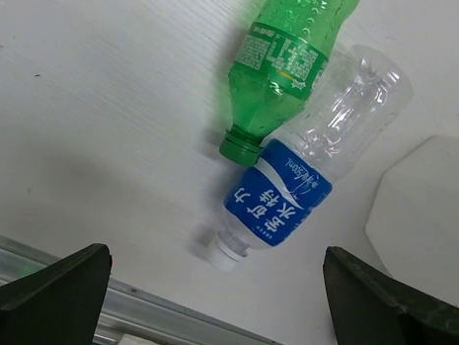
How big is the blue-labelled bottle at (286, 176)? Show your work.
Actual size ≈ 21.0 cm
Opposite edges: (212, 264), (388, 58)
Apparent size = √((388 - 212)² + (264 - 58)²) = 271 px
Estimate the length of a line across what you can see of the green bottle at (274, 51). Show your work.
Actual size ≈ 5.7 cm
Opposite edges: (246, 38), (319, 74)
Apparent size = √((319 - 246)² + (74 - 38)²) = 81 px
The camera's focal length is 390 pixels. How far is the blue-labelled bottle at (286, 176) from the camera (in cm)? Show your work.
Depth = focal length × actual size / apparent size = 390 × 21.0 / 271 = 30.2 cm
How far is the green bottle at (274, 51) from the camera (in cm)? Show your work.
Depth = focal length × actual size / apparent size = 390 × 5.7 / 81 = 27.4 cm
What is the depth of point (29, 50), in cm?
26.9
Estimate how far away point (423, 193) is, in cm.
33.3
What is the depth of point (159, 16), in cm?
27.9
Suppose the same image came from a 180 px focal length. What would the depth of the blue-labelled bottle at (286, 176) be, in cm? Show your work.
Depth = focal length × actual size / apparent size = 180 × 21.0 / 271 = 13.9 cm
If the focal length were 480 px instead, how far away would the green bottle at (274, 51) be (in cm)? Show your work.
Depth = focal length × actual size / apparent size = 480 × 5.7 / 81 = 33.8 cm
